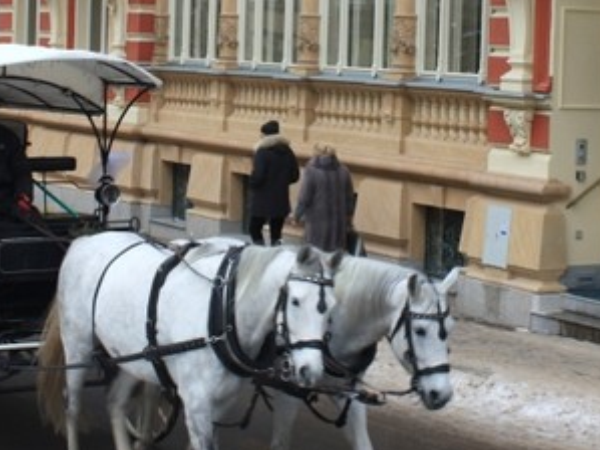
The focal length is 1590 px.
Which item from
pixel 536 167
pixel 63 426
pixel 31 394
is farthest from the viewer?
pixel 536 167

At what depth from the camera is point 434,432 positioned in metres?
11.3

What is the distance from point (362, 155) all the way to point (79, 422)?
8.09m

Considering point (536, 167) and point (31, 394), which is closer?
point (31, 394)

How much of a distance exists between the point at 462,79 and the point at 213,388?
918 centimetres

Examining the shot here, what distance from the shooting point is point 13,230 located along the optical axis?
10.5m

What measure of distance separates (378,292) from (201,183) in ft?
44.0

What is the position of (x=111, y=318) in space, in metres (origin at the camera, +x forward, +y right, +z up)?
(9.10, -1.07, -0.53)

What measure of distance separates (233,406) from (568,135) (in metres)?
7.35

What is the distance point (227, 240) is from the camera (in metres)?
8.97

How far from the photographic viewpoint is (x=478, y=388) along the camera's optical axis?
1245cm

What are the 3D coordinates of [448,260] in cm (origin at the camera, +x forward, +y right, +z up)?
(1712, 160, -38)

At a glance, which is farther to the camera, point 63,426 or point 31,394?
point 31,394

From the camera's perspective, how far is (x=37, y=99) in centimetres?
1220

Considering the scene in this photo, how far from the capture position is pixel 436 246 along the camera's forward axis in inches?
678

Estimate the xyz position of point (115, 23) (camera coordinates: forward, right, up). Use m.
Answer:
(23.21, -2.71, 2.96)

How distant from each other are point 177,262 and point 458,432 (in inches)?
132

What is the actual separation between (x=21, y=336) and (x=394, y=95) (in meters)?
7.97

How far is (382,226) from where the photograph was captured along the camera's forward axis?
57.2ft

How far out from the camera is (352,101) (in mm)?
18389

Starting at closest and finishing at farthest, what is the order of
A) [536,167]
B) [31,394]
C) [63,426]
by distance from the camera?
[63,426]
[31,394]
[536,167]

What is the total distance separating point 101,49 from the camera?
24428 millimetres
